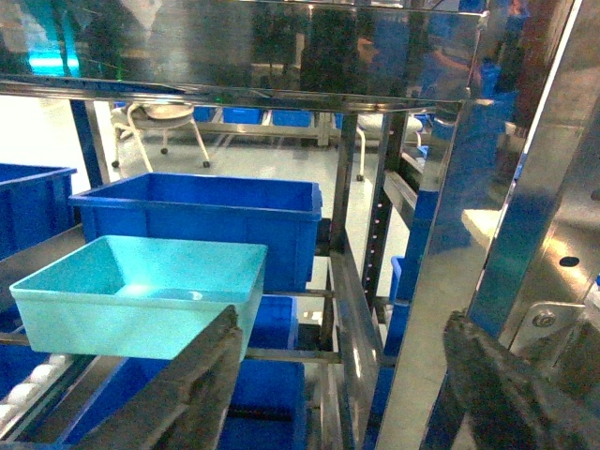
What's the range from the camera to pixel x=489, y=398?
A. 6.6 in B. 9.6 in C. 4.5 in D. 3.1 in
D. 3.1 in
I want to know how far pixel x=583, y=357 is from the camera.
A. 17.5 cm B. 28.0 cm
B. 28.0 cm
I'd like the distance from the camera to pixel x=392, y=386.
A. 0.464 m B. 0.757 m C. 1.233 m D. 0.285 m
D. 0.285 m
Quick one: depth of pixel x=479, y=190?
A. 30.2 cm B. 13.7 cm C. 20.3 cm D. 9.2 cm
C. 20.3 cm
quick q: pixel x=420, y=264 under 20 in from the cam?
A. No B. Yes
B. Yes
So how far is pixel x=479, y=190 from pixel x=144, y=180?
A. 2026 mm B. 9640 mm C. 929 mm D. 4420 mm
C. 929 mm
